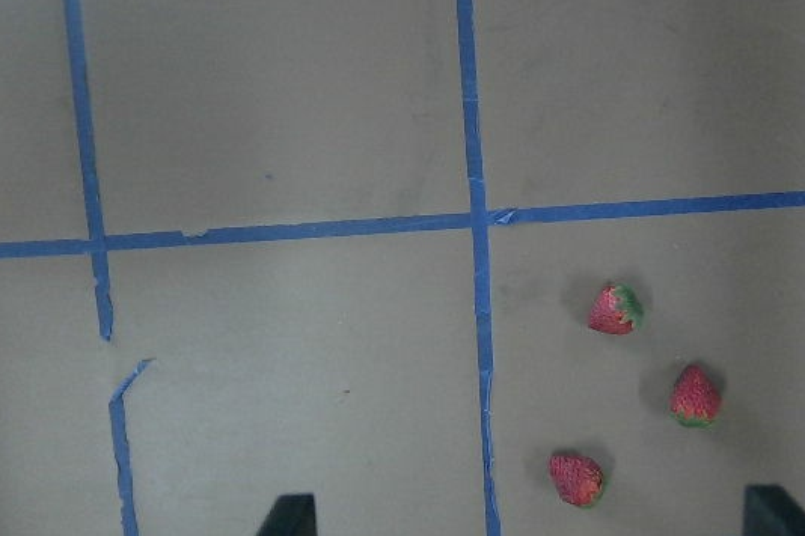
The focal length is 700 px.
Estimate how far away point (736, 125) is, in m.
0.448
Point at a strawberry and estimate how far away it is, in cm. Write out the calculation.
Location: (615, 312)
Opposite edges: (591, 309), (642, 309)
Apparent span = 642 − 591 = 51 px
Real span ≈ 3.2 cm
Depth = focal length × real span ÷ apparent span = 700 × 3.2 ÷ 51 = 43.9 cm
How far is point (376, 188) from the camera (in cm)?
44.6
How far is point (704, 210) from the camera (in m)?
0.455
